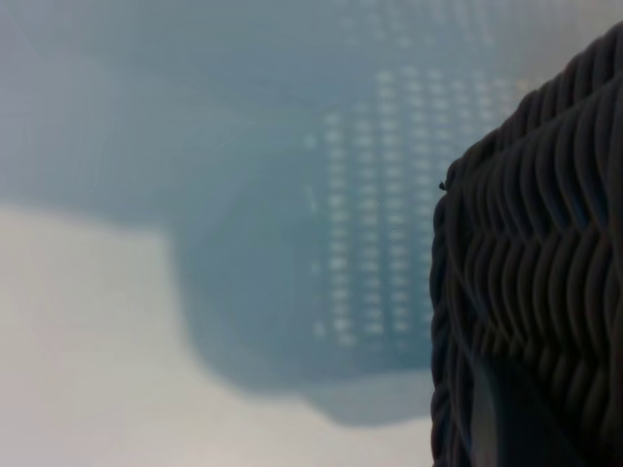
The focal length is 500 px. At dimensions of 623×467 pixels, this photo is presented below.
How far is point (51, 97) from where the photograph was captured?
142 millimetres

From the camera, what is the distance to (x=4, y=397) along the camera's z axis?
137 millimetres

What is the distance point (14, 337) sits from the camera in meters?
0.14

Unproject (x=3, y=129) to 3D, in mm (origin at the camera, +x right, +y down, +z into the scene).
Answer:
(-85, -25, 137)

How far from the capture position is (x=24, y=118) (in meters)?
0.14

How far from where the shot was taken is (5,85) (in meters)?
0.14

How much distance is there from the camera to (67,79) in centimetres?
14.3

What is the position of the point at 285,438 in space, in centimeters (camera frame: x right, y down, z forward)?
(-1.0, 6.9, 16.1)

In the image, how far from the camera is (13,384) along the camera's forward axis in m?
0.14

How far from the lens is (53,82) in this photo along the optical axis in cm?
14.2

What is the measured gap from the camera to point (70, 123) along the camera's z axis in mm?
143

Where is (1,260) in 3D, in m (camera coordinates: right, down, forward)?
(-0.085, 0.011, 0.137)
